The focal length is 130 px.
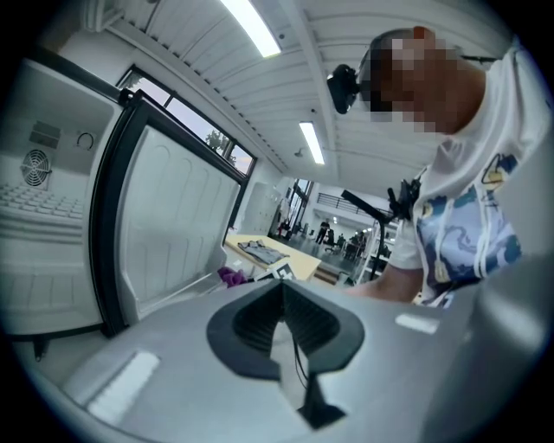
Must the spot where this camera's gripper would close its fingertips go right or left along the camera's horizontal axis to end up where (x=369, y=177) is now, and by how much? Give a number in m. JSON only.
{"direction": "right", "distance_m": 2.154}

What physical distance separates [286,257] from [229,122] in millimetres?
2661

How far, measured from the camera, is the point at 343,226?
12.675 ft

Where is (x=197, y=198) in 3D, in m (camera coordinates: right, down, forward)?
(-0.185, -0.044, 0.275)

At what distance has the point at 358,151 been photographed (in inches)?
79.15

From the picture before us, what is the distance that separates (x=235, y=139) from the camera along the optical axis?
267.8cm

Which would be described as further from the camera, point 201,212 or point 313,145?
point 313,145

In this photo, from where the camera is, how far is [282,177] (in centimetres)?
393.1

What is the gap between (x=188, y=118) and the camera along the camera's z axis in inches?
67.10

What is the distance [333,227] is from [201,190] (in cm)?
417.7

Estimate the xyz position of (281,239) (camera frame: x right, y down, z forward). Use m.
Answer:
(0.138, 0.685, 4.083)

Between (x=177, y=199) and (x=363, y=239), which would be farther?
(x=363, y=239)

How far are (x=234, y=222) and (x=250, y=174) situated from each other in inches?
53.93

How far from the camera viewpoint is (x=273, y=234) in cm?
401.6

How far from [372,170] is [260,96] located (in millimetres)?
2537

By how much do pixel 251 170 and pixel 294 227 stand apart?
2175mm

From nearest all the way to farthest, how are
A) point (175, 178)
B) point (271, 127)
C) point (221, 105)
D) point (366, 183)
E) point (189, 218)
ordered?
point (175, 178)
point (189, 218)
point (221, 105)
point (271, 127)
point (366, 183)

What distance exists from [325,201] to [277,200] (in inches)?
60.23

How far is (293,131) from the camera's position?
2.27 metres

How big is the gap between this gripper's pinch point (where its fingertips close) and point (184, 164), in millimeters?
260

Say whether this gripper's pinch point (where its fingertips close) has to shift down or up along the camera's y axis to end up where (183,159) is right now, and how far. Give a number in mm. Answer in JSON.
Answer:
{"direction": "up", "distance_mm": 161}

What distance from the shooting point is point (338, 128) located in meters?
1.70

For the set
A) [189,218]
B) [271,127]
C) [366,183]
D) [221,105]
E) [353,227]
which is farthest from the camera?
[353,227]

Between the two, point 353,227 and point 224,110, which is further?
point 353,227

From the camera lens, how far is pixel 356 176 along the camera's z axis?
287.2 centimetres

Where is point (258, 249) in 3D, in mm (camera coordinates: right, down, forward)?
(-185, 313, 1245)

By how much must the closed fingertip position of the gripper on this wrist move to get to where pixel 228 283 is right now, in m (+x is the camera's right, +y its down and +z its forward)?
(-0.152, 0.140, 0.236)
